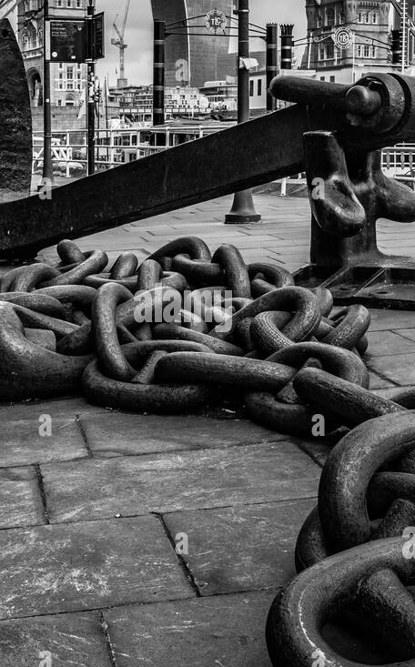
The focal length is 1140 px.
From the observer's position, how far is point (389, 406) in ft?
9.66

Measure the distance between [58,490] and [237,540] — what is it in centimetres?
66

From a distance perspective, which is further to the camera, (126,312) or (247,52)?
(247,52)

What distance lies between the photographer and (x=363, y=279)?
20.6ft

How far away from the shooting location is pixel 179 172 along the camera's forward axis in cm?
641

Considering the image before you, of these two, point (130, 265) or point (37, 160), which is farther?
point (37, 160)

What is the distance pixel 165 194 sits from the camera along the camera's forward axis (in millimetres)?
6505

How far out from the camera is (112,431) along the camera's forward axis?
384 centimetres

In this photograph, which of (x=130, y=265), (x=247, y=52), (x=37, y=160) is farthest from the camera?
(x=37, y=160)

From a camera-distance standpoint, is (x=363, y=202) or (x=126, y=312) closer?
(x=126, y=312)

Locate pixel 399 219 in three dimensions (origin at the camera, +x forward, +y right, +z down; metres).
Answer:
(6.46, 1.07, -0.64)

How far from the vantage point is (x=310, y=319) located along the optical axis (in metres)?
4.11

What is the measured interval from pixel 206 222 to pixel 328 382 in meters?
9.04

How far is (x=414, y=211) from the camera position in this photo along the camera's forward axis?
6.34 metres

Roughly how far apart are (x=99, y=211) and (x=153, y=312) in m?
2.57

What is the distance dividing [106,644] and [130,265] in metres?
3.18

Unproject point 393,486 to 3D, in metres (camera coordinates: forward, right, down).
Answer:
(2.27, 0.37, 0.30)

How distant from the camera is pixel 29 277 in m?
5.09

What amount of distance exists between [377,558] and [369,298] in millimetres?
3984

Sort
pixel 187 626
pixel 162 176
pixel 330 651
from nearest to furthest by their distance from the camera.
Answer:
pixel 330 651
pixel 187 626
pixel 162 176

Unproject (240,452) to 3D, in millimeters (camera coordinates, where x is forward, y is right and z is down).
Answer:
(3539, 103, 369)

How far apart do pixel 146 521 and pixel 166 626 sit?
0.64 meters

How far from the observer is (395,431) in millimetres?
2340
